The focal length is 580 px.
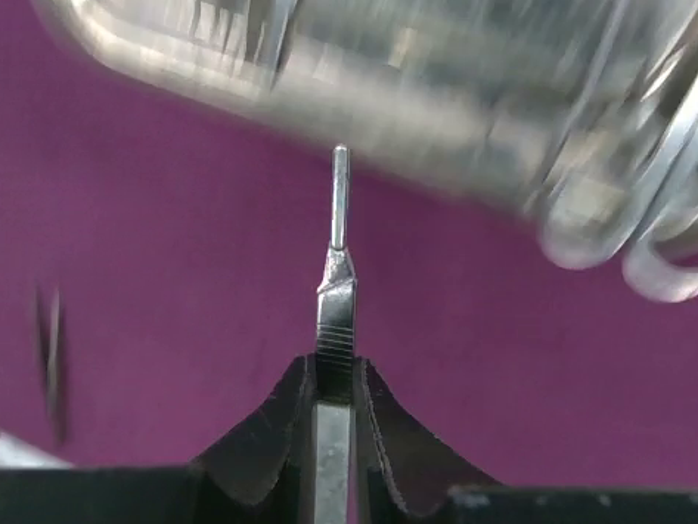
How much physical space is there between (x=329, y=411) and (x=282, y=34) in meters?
0.127

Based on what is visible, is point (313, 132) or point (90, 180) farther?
point (90, 180)

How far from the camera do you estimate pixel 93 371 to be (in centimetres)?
31.1

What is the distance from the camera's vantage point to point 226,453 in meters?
0.081

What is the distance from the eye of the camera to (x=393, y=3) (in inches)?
7.12

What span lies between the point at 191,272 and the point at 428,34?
0.461ft

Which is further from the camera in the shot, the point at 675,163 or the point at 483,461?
the point at 483,461

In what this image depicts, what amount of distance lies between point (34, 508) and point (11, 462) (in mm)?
436

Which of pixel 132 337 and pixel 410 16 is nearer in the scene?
pixel 410 16

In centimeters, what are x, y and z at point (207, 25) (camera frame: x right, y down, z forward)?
(-4.8, -8.0, 20.2)

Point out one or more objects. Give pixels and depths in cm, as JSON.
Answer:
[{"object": "thin flat steel handle", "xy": [334, 306], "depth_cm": 14.1}]

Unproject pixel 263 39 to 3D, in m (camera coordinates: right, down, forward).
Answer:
(-0.029, -0.074, 0.198)

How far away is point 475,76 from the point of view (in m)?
0.183

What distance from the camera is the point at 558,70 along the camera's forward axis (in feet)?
0.574

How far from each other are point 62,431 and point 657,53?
0.361 metres

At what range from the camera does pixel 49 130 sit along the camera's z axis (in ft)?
0.798

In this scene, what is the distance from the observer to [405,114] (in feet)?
0.638

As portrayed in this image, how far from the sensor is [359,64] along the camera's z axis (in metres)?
0.192
